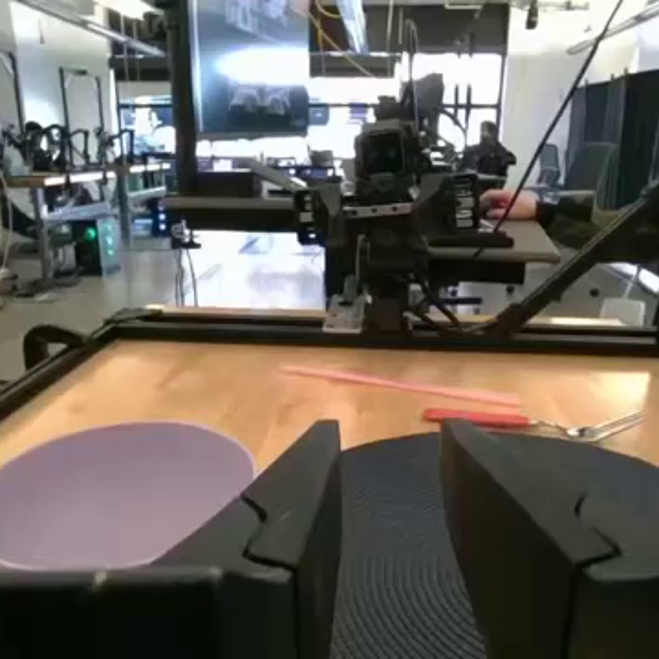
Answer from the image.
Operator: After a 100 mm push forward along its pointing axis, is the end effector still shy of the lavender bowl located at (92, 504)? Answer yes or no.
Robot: Yes.
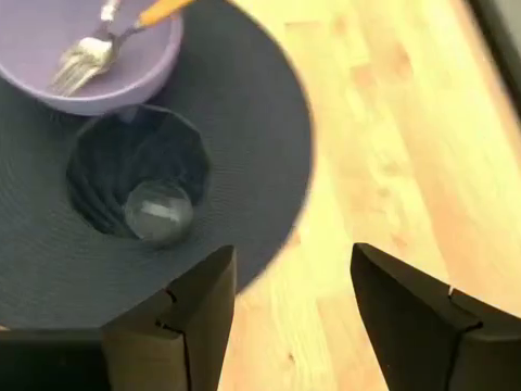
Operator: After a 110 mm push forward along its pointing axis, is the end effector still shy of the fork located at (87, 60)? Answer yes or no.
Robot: Yes.
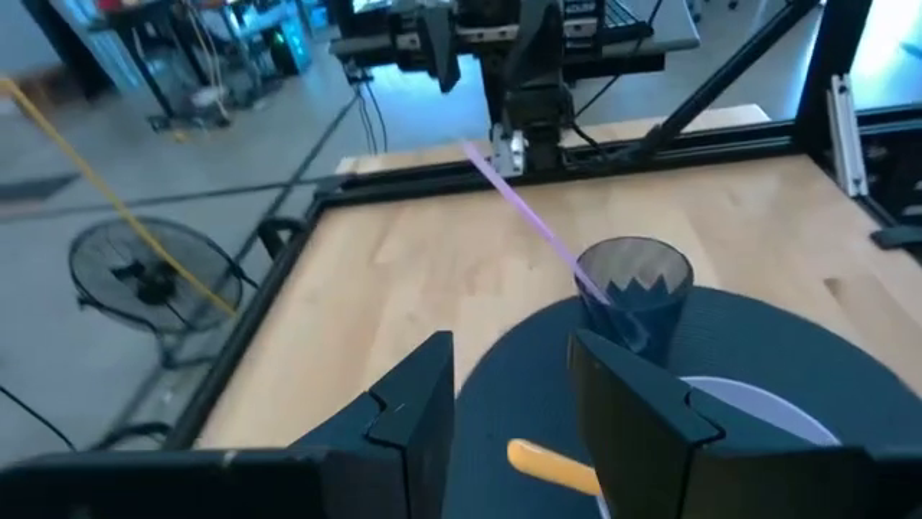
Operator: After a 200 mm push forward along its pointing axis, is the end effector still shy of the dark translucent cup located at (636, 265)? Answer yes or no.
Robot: Yes.
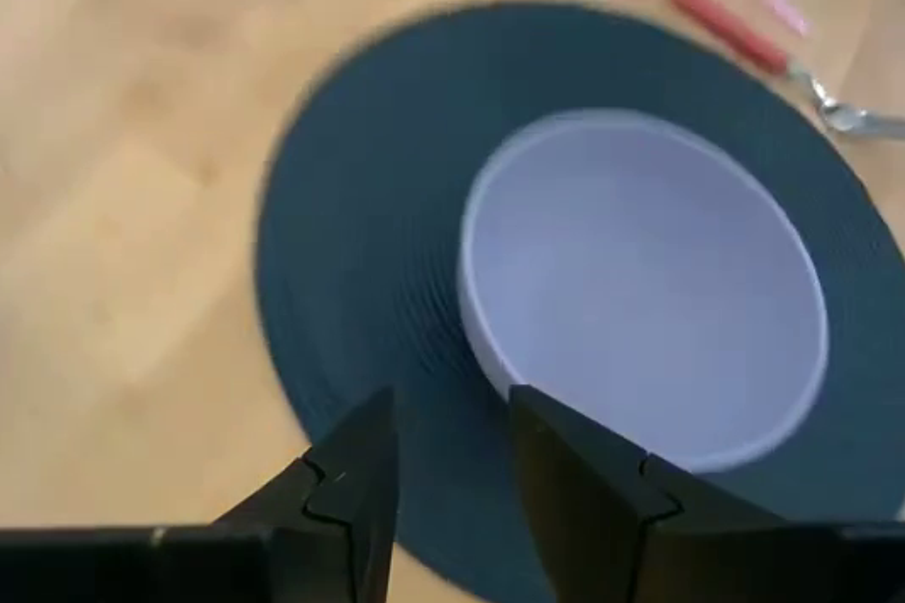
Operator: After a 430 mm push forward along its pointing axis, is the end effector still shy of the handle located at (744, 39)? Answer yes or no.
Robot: No.
